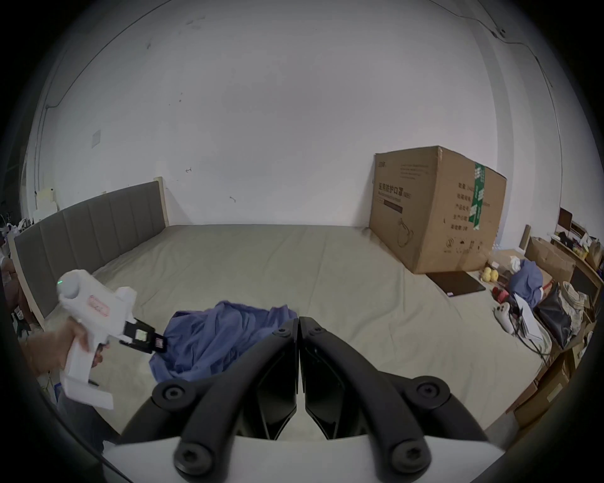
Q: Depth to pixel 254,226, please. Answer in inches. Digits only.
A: 37.9
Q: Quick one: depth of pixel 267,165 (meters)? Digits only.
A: 0.852
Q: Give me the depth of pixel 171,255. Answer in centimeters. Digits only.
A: 66.5
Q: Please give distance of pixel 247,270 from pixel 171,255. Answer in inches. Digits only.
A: 16.1
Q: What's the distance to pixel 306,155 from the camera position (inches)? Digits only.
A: 32.3
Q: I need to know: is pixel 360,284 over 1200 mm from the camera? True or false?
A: false
